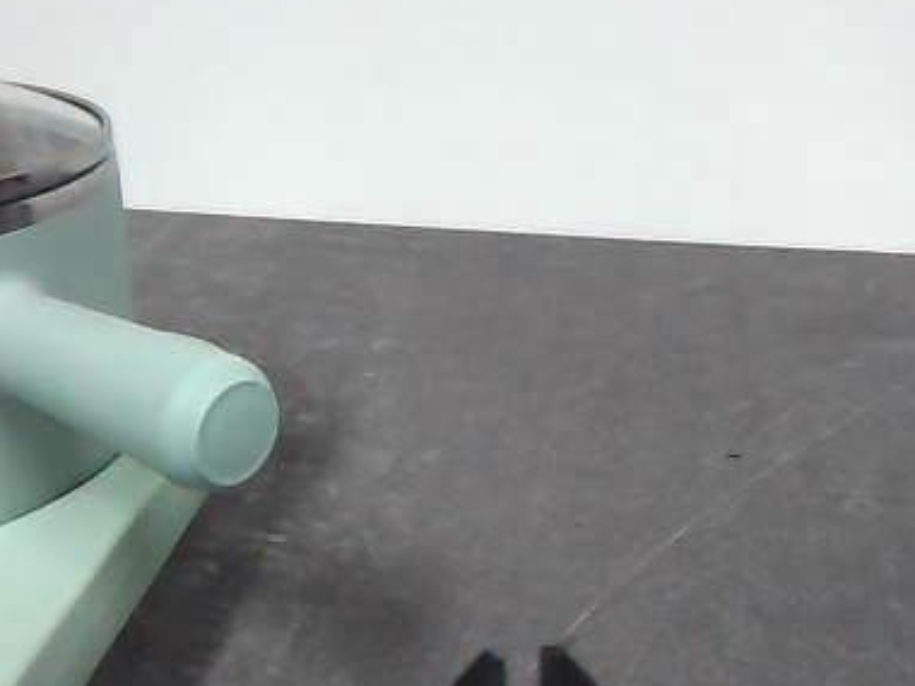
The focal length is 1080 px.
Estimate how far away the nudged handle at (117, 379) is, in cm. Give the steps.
Physical size ≈ 2.7 cm
Edge pixels: (91, 434), (143, 328)
Apparent size = √((143 − 91)² + (434 − 328)²) = 118 px
Depth = focal length × physical size ÷ apparent size = 1080 × 2.7 ÷ 118 = 24.7 cm
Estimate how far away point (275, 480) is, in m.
0.433
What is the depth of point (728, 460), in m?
0.456
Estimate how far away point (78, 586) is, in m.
0.277
